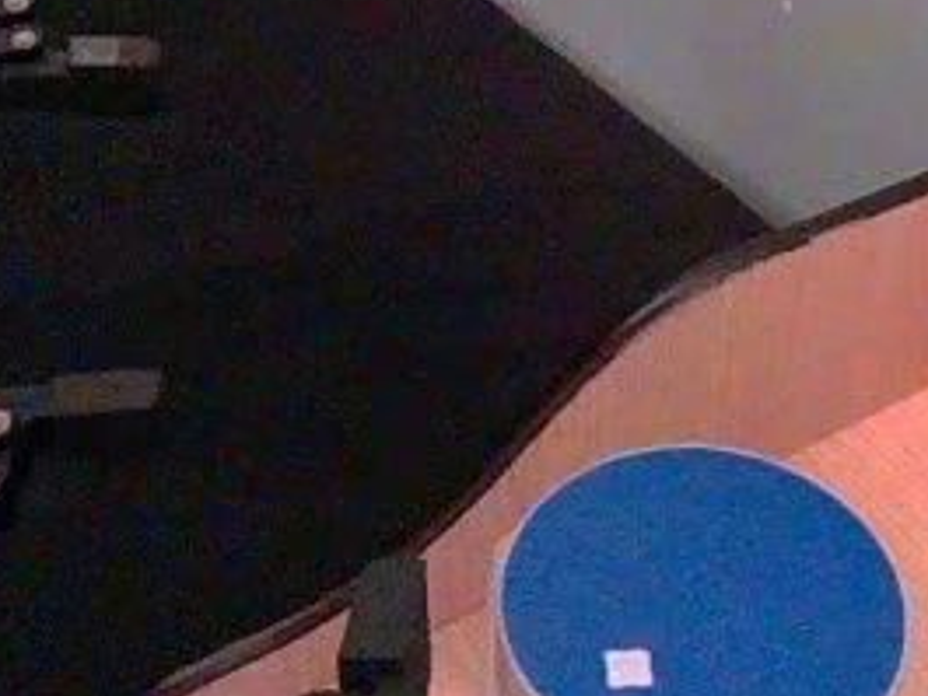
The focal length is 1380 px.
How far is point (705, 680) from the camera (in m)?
0.156
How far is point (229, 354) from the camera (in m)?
0.419
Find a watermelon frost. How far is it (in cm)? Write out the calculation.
Pixel: (698, 652)
Edge pixels: (496, 682), (906, 661)
Span in pixels = √((906 − 496)² + (682 − 661)²) = 411 px
Actual span ≈ 4.8 cm
Depth = focal length × actual span ÷ span in pixels = 1380 × 4.8 ÷ 411 = 16.1 cm
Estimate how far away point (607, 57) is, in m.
0.560
